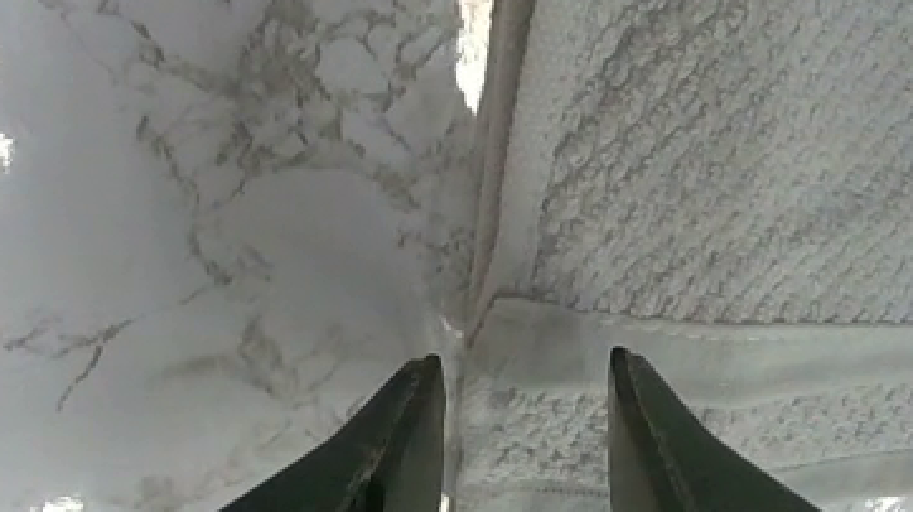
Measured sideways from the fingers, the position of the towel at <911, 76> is 62 mm right.
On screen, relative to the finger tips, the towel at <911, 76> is higher.
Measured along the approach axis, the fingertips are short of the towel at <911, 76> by 41 mm.
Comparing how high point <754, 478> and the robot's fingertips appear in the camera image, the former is lower.
